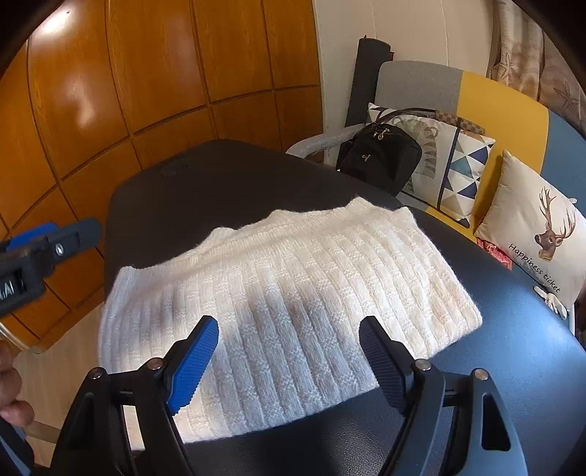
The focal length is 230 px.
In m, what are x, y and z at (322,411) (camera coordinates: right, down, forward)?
(0.026, 0.125, 0.146)

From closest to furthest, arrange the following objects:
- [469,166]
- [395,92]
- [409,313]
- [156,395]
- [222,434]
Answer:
1. [156,395]
2. [222,434]
3. [409,313]
4. [469,166]
5. [395,92]

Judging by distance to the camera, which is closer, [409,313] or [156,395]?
[156,395]

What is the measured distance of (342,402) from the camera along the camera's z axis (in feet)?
0.49

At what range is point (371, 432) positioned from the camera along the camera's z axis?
12.9cm

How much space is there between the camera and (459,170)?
486 millimetres

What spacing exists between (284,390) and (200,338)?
97 mm

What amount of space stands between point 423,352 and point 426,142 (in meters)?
0.64

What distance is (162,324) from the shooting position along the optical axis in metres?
0.19

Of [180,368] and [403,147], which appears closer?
[180,368]

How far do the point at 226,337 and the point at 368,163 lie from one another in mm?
650

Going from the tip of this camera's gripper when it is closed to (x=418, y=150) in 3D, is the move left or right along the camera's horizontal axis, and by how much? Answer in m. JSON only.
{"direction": "right", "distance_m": 0.385}

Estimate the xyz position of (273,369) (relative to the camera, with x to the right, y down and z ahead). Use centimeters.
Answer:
(-1.3, 9.3, 16.3)

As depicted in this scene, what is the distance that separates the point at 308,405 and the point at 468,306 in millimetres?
193

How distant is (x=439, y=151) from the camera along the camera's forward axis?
509mm

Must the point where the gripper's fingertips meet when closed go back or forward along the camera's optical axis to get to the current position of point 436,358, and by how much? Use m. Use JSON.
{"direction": "forward", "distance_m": 0.031}

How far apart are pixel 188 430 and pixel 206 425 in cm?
1.7

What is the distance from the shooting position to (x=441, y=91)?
1.610 ft

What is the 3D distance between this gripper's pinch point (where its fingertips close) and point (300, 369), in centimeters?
6.5

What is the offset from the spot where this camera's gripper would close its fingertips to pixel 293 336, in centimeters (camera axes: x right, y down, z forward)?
(0.2, 3.3, 5.1)

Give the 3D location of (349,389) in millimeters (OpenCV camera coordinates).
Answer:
(47, 108, 150)

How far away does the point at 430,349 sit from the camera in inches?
6.36

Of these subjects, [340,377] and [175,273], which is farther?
[175,273]

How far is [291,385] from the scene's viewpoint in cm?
15.4

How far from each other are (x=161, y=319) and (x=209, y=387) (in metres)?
0.09

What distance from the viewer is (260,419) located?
0.452 feet

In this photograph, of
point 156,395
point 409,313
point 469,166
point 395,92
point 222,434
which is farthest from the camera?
point 395,92
